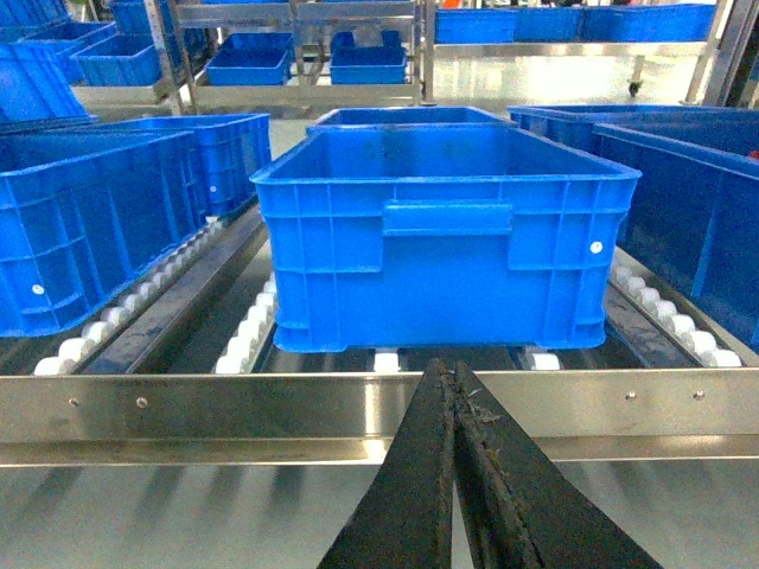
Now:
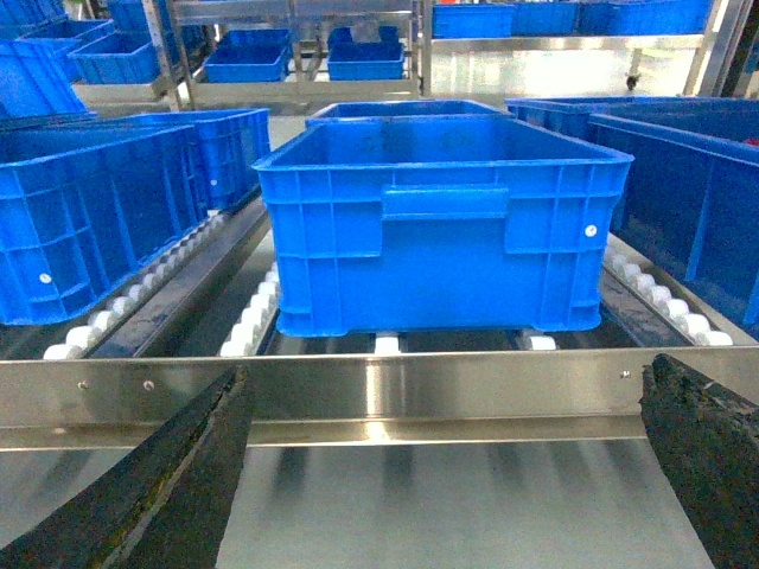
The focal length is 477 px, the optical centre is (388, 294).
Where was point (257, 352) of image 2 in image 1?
[254, 368]
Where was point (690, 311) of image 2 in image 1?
[696, 327]
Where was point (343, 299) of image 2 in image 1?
[342, 314]
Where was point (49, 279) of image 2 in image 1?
[42, 290]
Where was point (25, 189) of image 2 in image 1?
[18, 199]
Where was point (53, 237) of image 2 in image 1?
[47, 248]
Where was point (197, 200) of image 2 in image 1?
[196, 207]
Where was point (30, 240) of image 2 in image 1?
[22, 250]
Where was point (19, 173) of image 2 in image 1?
[12, 183]
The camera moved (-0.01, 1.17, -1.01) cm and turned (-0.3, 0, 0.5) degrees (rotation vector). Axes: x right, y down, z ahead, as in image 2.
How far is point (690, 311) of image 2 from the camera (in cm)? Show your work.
Match in image 1: (696, 327)
Lens distortion: small
With the camera's turn undone = (696, 327) rotated by (0.3, 0, -0.5) degrees = (696, 322)
Shift in y = 322 - 311 = 11 px
Pixels from centre = 322 - 294 = 28 px
Depth = (focal length × move down - pixels from centre × move ahead) / shift = (477 × 1.17 - 28 × (-1.01)) / 11 = (558.09 - (-28.28)) / 11 = 586.37 / 11 = 53.3 cm
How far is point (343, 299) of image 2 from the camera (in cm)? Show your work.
Match in image 1: (342, 314)
Lens distortion: small
With the camera's turn undone = (342, 314) rotated by (0.3, 0, -0.5) degrees = (342, 312)
Shift in y = 312 - 299 = 13 px
Pixels from centre = 312 - 294 = 18 px
Depth = (focal length × move down - pixels from centre × move ahead) / shift = (477 × 1.17 - 18 × (-1.01)) / 13 = (558.09 - (-18.18)) / 13 = 576.27 / 13 = 44.3 cm
